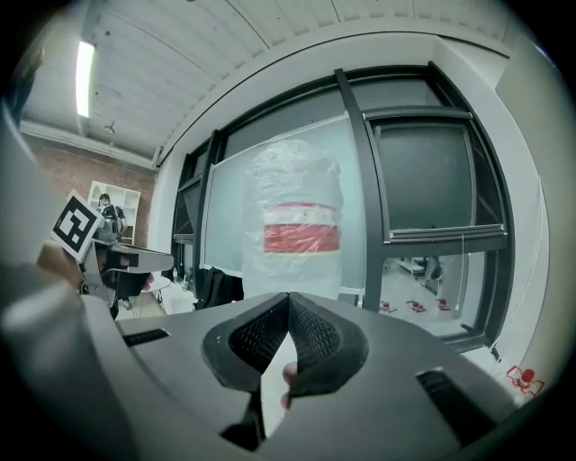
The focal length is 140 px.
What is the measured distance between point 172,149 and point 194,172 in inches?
27.94

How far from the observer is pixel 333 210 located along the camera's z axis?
299mm

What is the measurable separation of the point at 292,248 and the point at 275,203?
0.10 metres

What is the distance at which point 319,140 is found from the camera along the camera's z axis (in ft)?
2.92

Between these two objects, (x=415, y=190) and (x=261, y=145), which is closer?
(x=415, y=190)

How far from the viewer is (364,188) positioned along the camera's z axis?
0.66 metres

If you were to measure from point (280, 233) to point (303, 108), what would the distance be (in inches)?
55.62

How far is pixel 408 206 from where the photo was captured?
60.8 centimetres

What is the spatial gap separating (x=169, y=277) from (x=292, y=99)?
276.9cm

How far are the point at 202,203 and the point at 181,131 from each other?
4.740 feet

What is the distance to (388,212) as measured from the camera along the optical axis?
0.61 m

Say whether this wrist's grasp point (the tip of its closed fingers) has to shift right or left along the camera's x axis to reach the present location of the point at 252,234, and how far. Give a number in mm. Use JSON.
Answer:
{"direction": "left", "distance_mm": 76}

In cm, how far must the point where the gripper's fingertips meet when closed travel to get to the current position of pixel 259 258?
17.5

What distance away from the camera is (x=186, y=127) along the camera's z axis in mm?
1481

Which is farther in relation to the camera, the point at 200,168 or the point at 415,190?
the point at 200,168

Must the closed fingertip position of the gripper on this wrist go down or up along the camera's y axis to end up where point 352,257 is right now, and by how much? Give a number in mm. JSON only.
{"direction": "down", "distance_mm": 128}

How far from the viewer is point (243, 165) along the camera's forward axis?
1.24 m

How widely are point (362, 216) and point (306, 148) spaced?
0.60 metres

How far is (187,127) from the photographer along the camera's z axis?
1468mm

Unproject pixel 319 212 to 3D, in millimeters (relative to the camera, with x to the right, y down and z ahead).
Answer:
(59, -29, 275)

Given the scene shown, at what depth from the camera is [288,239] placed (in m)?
0.26

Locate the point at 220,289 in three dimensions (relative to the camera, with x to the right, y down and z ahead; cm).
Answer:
(-56.0, 51.3, 97.6)

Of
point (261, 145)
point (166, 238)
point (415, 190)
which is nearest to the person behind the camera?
point (415, 190)

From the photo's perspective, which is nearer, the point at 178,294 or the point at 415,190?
the point at 415,190

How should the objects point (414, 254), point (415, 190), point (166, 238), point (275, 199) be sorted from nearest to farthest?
1. point (275, 199)
2. point (414, 254)
3. point (415, 190)
4. point (166, 238)

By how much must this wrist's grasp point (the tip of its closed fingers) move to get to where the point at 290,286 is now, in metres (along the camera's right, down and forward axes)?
(0.007, 0.060, 0.135)

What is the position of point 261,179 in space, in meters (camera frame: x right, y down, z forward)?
(-0.063, -0.103, 0.288)
